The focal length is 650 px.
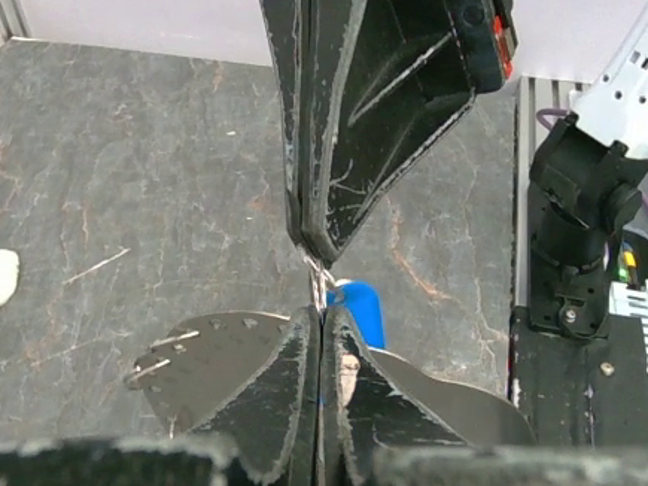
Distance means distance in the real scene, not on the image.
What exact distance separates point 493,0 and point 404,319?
408 millimetres

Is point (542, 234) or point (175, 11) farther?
point (175, 11)

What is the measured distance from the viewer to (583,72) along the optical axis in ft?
2.663

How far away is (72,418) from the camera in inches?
20.13

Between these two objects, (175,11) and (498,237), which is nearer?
(498,237)

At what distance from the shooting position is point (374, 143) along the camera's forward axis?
0.186 m

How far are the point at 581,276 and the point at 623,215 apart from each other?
7.8 centimetres

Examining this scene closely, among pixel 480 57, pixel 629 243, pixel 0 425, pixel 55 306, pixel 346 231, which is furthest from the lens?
pixel 629 243

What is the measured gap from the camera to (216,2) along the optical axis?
0.847 metres

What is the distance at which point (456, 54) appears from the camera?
7.78 inches

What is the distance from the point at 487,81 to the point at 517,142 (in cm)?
57.3

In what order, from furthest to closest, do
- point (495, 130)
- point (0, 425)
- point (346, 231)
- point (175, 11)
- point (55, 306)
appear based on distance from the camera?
point (175, 11) → point (495, 130) → point (55, 306) → point (0, 425) → point (346, 231)

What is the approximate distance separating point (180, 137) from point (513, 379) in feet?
1.492

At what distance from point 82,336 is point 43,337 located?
3.4 cm

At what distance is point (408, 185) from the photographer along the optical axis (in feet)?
2.286

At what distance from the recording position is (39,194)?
686 mm

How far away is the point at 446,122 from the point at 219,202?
1.631 ft

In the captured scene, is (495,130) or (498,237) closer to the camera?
(498,237)

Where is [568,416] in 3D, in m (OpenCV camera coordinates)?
(0.195, 0.138, 0.510)

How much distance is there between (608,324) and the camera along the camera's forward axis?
567 mm

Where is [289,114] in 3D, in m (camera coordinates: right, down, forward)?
(-0.009, -0.035, 0.174)

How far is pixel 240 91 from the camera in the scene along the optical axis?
81.4cm

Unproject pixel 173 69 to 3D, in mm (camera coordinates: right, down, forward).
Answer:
(-198, -229, 850)
